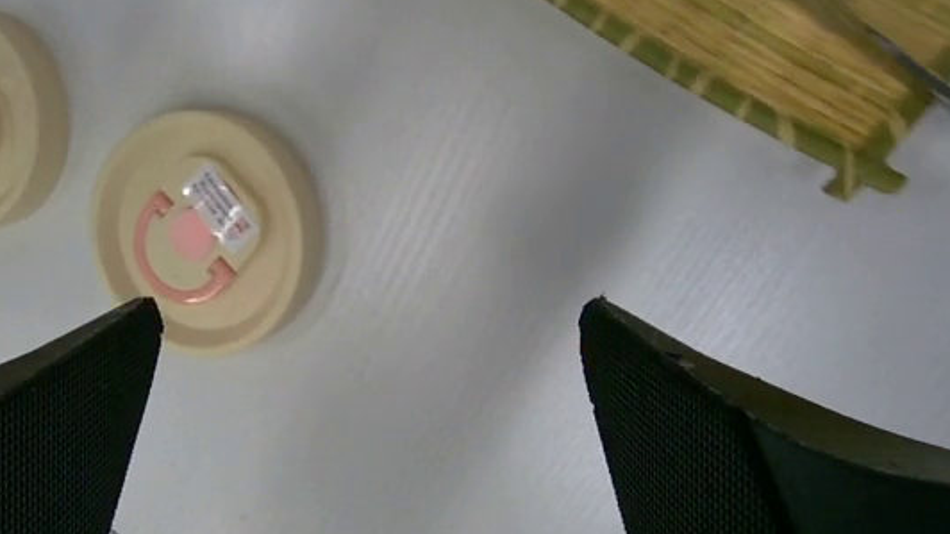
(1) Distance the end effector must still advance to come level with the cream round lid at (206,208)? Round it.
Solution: 13 cm more.
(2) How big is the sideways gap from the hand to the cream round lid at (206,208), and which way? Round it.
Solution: Around 8 cm left.
